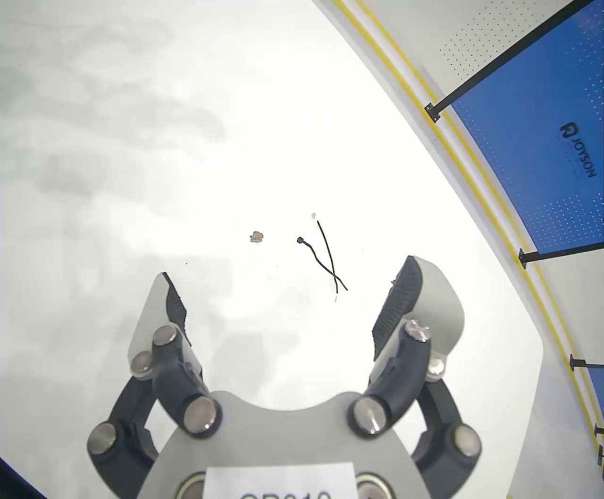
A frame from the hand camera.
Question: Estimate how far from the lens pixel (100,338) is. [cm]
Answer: 15.7 centimeters.

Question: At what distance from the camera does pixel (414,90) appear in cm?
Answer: 166.6 centimeters.

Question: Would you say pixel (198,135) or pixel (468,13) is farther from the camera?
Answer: Pixel (468,13).

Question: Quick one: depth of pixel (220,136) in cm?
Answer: 22.9 centimeters.

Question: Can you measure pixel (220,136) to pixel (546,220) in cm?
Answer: 250.3 centimeters.

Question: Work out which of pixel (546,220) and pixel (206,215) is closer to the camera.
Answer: Pixel (206,215).

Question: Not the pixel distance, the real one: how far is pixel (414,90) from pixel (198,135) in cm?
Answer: 206.8 centimeters.

